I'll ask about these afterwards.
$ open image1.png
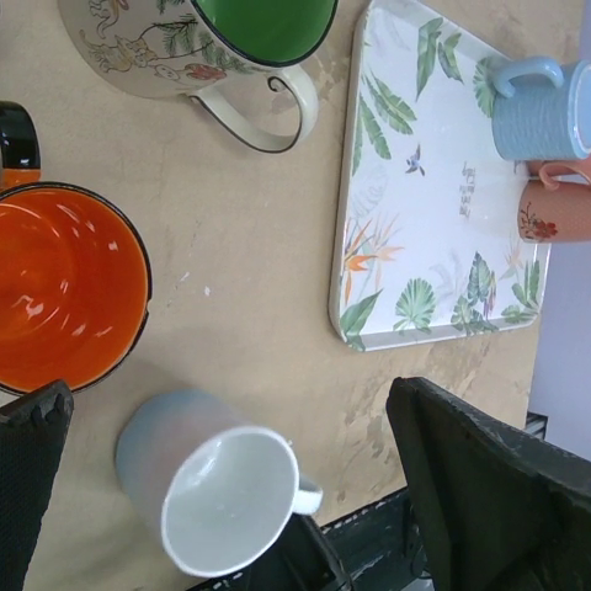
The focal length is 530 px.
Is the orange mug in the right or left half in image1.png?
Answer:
left
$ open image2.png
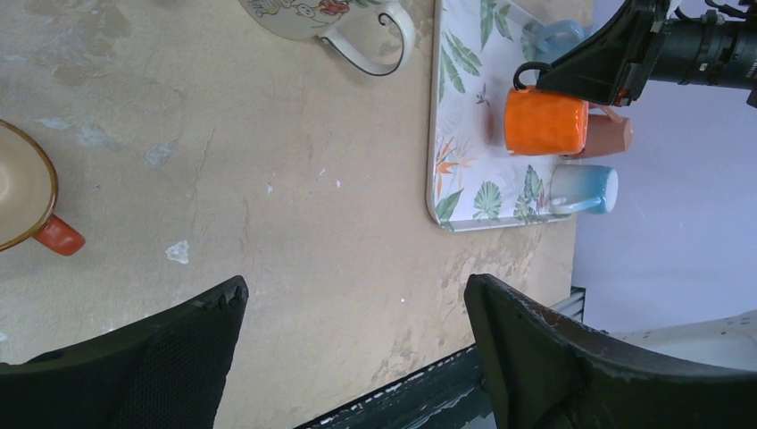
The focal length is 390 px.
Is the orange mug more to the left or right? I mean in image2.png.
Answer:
right
